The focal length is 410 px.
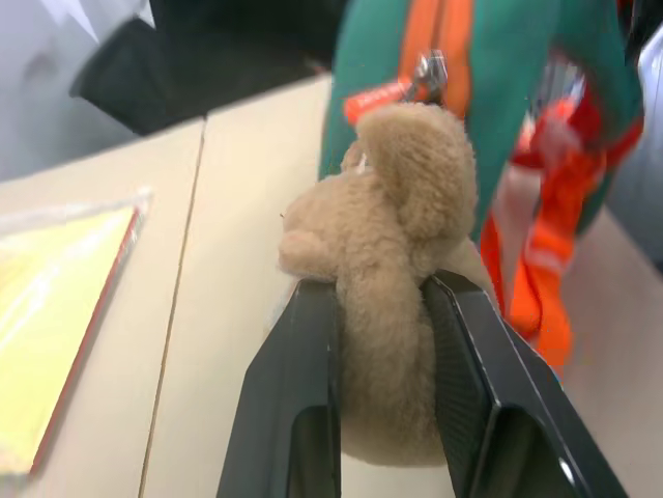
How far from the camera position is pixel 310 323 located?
0.225 ft

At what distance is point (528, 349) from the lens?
0.065 metres

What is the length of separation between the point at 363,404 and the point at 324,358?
0.065 ft

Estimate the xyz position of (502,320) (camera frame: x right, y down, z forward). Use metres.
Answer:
(0.029, 0.012, 0.069)

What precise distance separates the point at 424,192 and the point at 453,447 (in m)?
0.047

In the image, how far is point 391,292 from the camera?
79 mm

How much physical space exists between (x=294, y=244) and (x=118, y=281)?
16.01 inches

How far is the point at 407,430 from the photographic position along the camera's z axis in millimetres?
77

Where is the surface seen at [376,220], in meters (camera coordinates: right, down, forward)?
(0.009, -0.006, 0.085)

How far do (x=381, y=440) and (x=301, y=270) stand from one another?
37mm

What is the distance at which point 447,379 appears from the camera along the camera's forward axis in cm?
7.1

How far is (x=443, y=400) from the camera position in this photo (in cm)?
7.2

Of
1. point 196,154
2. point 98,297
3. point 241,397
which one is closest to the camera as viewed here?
point 241,397

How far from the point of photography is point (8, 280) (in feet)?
1.520

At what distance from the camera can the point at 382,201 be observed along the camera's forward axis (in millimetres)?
87

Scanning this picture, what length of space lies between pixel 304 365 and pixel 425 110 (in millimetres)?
55

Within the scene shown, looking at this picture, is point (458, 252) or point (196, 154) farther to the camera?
point (196, 154)

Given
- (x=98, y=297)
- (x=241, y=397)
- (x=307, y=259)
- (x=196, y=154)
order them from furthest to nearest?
1. (x=196, y=154)
2. (x=98, y=297)
3. (x=307, y=259)
4. (x=241, y=397)

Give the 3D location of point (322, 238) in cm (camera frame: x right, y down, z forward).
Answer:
(-0.2, -0.3, 8.7)

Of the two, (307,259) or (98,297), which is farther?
(98,297)

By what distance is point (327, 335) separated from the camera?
0.216 feet

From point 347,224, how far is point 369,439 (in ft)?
0.140

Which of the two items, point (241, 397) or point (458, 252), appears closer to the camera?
point (241, 397)
